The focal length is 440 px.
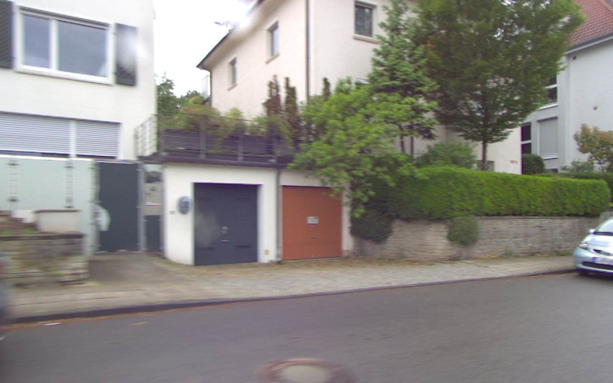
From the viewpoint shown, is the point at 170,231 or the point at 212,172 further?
the point at 212,172

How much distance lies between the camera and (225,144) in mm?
11956

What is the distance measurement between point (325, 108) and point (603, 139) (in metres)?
13.5

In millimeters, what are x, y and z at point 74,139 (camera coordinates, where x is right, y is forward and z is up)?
(-6682, 12116, 1447)

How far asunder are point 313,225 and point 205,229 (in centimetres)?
355

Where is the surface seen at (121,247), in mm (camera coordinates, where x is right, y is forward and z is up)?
(-4466, 10158, -1297)

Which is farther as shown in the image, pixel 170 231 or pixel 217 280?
pixel 170 231

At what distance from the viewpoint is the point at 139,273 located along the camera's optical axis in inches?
309

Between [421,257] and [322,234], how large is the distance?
124 inches

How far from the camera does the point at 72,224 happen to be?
25.3 feet

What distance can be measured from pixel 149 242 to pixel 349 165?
18.8 ft

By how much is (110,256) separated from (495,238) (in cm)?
1073

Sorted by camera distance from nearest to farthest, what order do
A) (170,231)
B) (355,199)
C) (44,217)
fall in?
(44,217)
(170,231)
(355,199)

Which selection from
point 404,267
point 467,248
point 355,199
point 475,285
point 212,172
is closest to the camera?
point 475,285

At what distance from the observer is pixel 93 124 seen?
12.5 meters

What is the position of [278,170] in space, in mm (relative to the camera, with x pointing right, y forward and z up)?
(-845, 12942, 594)

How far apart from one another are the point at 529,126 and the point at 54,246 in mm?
27167

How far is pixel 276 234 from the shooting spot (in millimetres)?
12773

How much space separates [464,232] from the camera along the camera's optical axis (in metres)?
12.4

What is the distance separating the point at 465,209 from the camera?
12619 millimetres

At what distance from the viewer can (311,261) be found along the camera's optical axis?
11.8 m

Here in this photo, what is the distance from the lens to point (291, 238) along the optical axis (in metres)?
13.2

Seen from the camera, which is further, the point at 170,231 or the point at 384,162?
the point at 384,162
